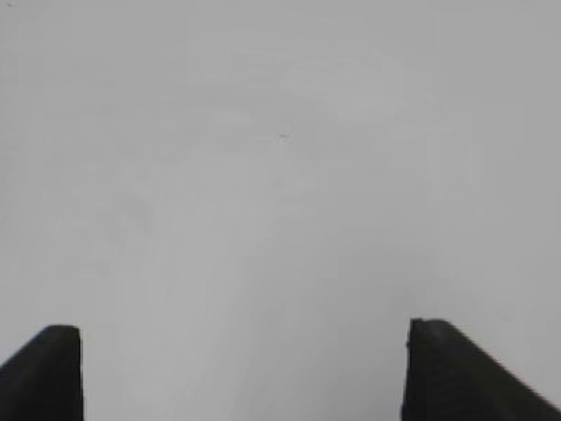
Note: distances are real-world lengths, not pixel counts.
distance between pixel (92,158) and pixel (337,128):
173 millimetres
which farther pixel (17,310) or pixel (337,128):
pixel (337,128)
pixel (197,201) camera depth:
445 millimetres
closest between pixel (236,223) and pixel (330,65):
pixel (236,223)
